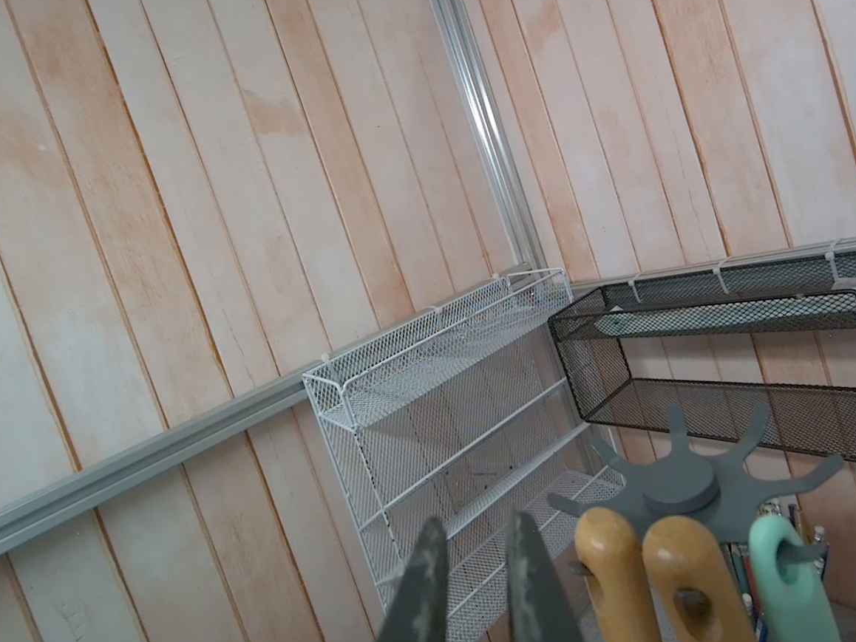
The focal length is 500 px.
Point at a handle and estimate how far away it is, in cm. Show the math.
Location: (685, 564)
Opposite edges: (677, 633), (742, 606)
Apparent size = √((742 - 677)² + (633 - 606)²) = 70 px
Actual size ≈ 2.1 cm
Distance = focal length × actual size / apparent size = 500 × 2.1 / 70 = 15.0 cm
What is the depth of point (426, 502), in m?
0.592
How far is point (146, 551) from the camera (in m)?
0.498
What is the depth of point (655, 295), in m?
0.620
